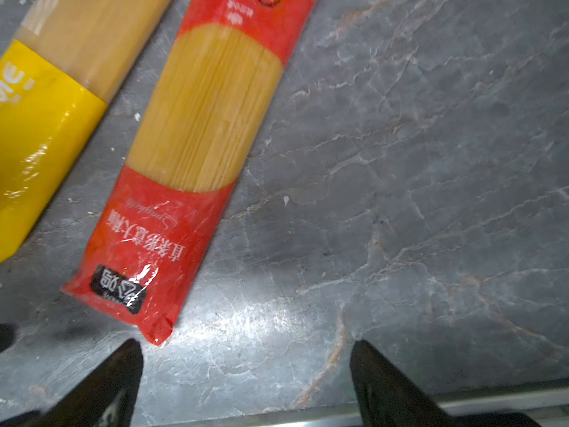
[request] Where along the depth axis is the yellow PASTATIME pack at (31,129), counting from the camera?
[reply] 14.9 cm.
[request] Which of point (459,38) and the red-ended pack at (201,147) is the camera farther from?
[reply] Point (459,38).
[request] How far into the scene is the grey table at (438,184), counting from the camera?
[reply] 20.0 cm.
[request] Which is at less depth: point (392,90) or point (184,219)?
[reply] Point (184,219).
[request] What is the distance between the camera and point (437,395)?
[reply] 19.8 cm.
